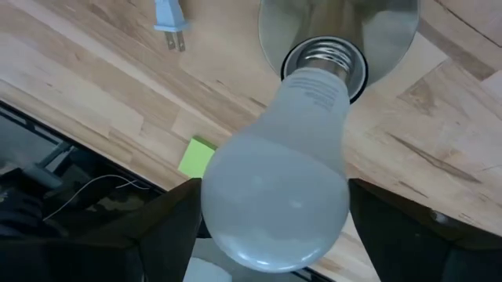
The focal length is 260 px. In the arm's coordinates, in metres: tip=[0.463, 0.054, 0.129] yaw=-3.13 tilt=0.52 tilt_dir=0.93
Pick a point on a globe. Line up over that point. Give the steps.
Globe: at (227, 180)
Where the gripper would land: (320, 61)
Error right in the picture ≈ -0.014 m
Error up in the picture ≈ 0.022 m, ignoring height (the point only appears below the landing spot because of the viewpoint)
Picture right, in the arm's axes = (cos(yaw), sin(yaw)) = (cos(-3.13), sin(-3.13)) = (-1.000, -0.012)
Picture up, in the arm's axes = (-sin(yaw), cos(yaw)) = (0.012, -1.000)
Move = error right × picture right + error up × picture up = -0.014 × (-1.000, -0.012) + 0.022 × (0.012, -1.000) = (0.014, -0.022) m
Target = tip + move = (0.463, 0.054) + (0.014, -0.022) = (0.477, 0.032) m
Length of the move = √(0.014² + (-0.022)²) = 0.026 m
Lined up to begin with (within 0.02 m)? 0.026 ≥ 0.02, so no
